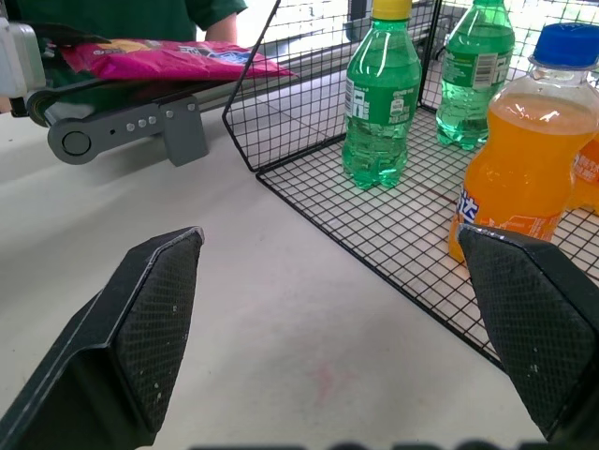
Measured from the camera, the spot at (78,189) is 0.363 metres away.
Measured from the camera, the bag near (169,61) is 0.334 metres away.
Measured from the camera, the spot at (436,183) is 0.357 metres away.
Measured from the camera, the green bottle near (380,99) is 0.294 metres away.
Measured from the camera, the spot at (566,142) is 0.194 metres away.
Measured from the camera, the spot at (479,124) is 0.381 metres away.
